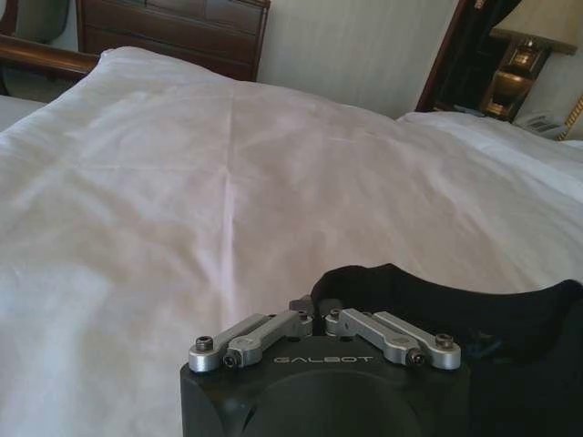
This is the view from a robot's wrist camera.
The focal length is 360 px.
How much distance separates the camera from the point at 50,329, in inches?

That's 8.8in.

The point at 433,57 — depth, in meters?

Around 3.114m.

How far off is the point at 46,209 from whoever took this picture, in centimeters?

Roughly 33.2cm from the viewpoint.

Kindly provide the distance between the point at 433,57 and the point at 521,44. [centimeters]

I get 126.1cm.

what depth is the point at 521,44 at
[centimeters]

It's roughly 194.3cm from the lens.

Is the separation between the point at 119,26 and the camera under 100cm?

no

